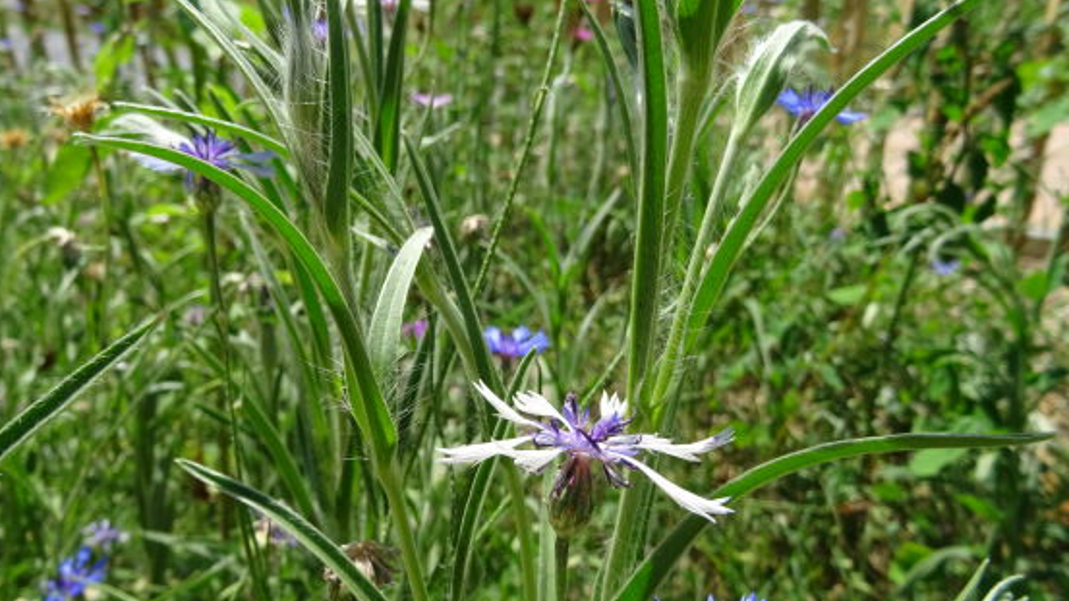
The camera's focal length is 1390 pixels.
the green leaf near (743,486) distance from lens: 21 centimeters
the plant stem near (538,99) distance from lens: 30 centimeters
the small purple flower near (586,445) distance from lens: 21 centimeters
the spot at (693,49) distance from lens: 21 centimeters
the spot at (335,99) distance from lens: 20 centimeters
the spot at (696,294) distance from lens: 21 centimeters
